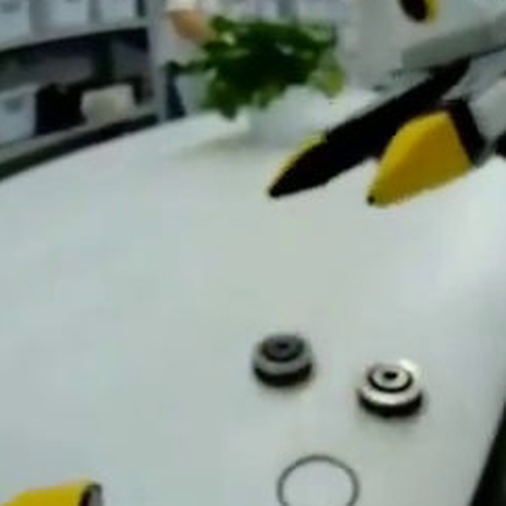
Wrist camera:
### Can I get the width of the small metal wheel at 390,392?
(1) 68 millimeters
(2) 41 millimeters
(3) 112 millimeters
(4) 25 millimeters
2

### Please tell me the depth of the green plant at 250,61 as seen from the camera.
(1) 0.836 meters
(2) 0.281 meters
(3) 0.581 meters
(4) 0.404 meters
1

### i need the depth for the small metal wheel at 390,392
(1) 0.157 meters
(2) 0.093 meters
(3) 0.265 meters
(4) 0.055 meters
3

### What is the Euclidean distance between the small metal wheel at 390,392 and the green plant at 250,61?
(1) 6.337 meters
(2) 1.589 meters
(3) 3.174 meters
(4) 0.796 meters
4

